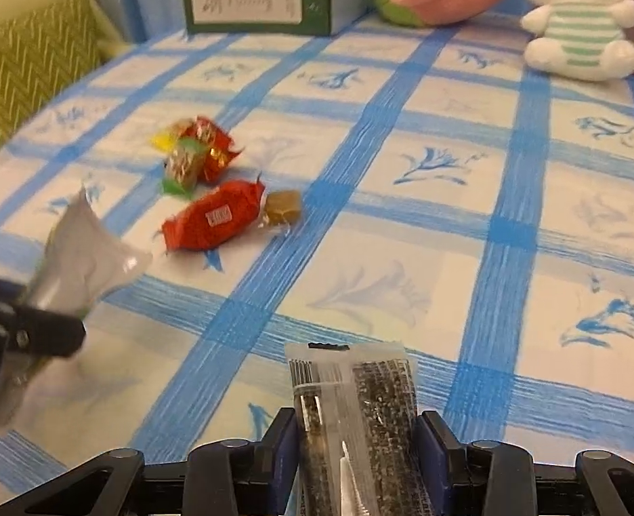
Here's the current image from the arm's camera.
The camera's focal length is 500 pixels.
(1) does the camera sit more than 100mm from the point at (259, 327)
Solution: yes
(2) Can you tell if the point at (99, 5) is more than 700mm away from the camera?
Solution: yes
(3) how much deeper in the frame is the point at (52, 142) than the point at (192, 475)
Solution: around 333mm
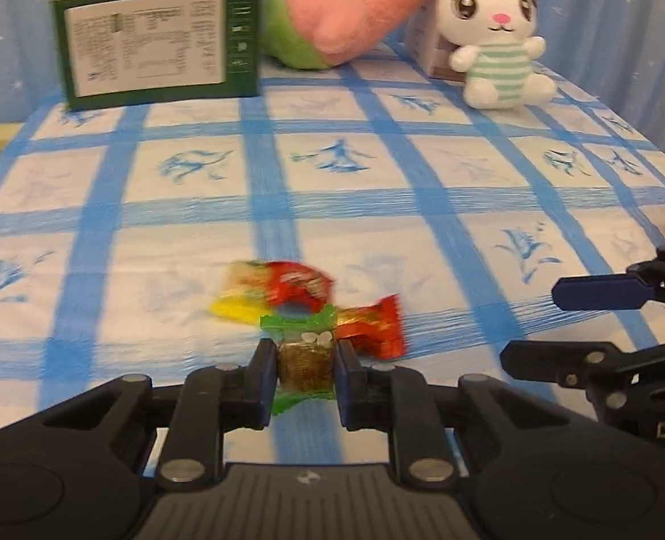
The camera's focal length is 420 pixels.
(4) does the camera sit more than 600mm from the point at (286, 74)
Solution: no
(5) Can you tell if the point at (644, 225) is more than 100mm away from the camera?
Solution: yes
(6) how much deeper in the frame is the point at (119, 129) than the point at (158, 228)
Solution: around 77mm
